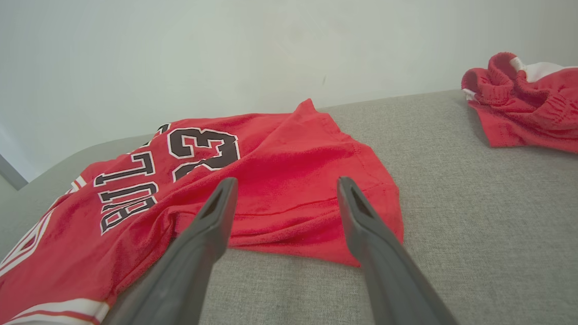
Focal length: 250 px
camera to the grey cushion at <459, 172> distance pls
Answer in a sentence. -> The grey cushion at <459, 172> has a depth from the camera of 20.1 centimetres.
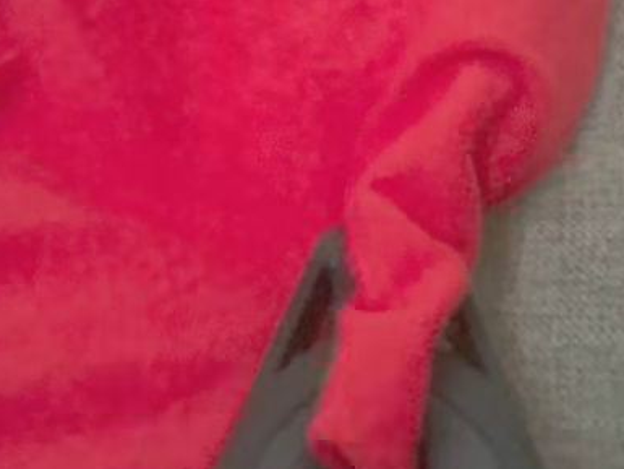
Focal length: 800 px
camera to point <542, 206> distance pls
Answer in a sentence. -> Point <542, 206> has a depth from the camera of 10.1 centimetres.
